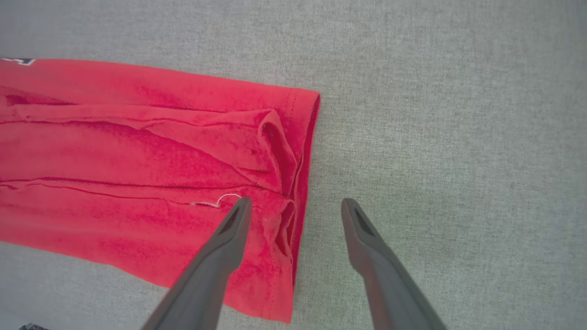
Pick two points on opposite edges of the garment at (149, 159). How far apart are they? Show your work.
True span ≈ 13.8 cm
Endpoints: (133, 274), (163, 69)
Apparent span = √((163 − 133)² + (274 − 69)²) = 207 px
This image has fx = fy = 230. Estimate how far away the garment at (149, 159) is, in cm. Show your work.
Depth = focal length × true span ÷ apparent span = 230 × 13.8 ÷ 207 = 15.3 cm
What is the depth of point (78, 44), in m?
0.172
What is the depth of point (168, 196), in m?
0.143
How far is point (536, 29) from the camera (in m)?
0.143
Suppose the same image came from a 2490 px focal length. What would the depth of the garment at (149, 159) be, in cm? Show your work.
Depth = focal length × true span ÷ apparent span = 2490 × 13.8 ÷ 207 = 166.0 cm
